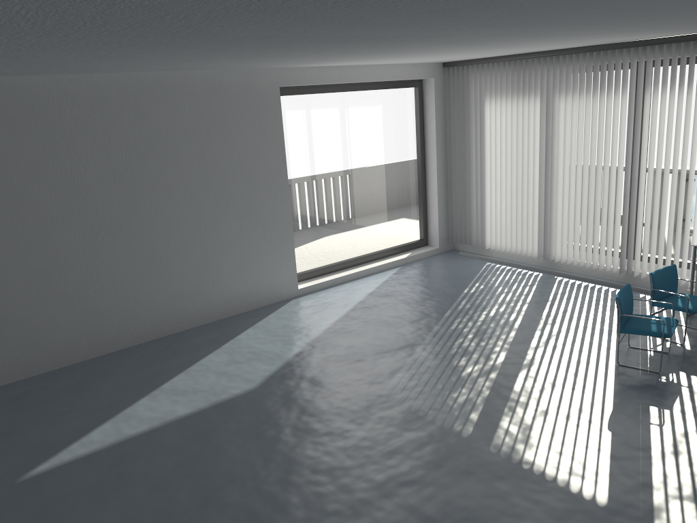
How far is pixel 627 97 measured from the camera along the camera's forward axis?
7844 mm

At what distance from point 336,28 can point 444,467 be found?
128 inches

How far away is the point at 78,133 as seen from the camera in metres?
6.63

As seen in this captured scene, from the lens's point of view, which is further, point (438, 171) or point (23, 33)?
point (438, 171)

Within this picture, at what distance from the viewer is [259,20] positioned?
3.21 m

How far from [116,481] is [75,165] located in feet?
11.8

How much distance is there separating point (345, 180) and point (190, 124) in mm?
2829

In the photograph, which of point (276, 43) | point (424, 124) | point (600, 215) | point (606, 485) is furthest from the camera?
point (424, 124)

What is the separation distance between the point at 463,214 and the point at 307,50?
555cm

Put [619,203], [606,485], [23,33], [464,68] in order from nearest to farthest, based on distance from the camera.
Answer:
1. [23,33]
2. [606,485]
3. [619,203]
4. [464,68]

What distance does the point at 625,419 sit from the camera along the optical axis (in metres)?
5.09

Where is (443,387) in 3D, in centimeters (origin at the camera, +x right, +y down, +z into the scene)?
(92, 122, 584)

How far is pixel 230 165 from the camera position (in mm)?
7840

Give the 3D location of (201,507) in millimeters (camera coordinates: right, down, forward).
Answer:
(-1061, 1772, 4346)

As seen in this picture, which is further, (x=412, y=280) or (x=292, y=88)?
(x=412, y=280)

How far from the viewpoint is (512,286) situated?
8.64 metres

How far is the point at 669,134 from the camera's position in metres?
7.47

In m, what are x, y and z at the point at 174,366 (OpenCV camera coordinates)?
(-1.95, 1.17, 6.76)

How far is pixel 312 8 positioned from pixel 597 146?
6.32 meters

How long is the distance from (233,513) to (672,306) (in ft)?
16.3

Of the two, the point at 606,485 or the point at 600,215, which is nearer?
the point at 606,485

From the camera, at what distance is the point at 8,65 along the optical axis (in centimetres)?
489

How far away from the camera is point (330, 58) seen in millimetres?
6779
